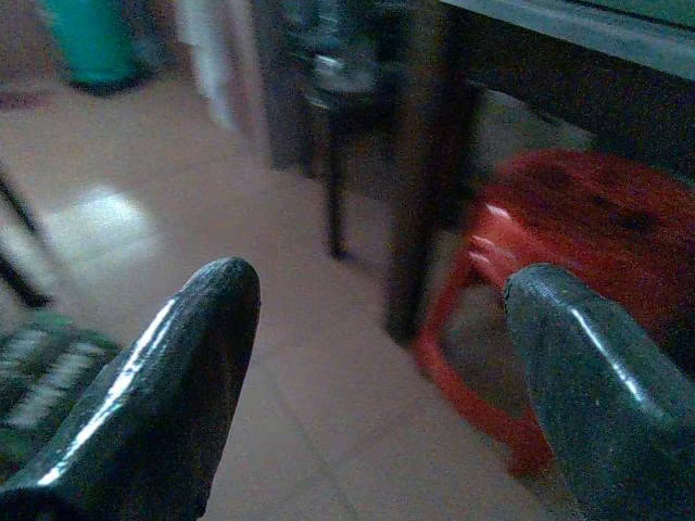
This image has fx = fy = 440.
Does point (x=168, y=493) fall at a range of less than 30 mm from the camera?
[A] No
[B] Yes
[A]
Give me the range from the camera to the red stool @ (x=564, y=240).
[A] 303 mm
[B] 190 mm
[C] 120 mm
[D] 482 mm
[D]
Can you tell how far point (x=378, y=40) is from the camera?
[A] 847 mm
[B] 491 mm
[A]
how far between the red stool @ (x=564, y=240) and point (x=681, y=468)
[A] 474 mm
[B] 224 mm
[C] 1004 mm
[A]
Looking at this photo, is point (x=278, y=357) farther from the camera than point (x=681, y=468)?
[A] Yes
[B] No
[A]
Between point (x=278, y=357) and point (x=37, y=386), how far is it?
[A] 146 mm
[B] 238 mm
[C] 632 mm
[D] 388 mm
[D]
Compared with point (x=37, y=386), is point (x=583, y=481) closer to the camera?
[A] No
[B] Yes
[B]
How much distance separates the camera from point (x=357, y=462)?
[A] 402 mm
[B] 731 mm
[B]
